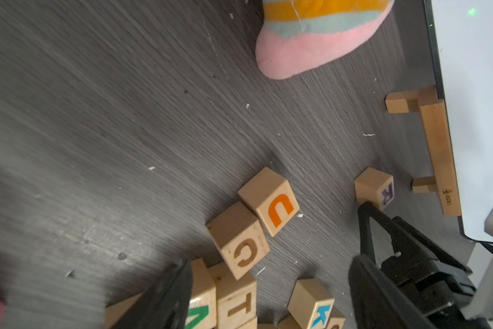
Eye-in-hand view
The block at x=268, y=195 width?
A. 10.8 in B. 1.2 in C. 5.2 in D. 2.5 in
Answer: B
Using depth, how far is the wooden easel at x=403, y=102 from the block at x=268, y=195?
A. 7.5 in B. 4.0 in
Answer: A
Which one's nearer, the wooden easel or the block at x=268, y=195?
A. the block B. the wooden easel
Answer: A
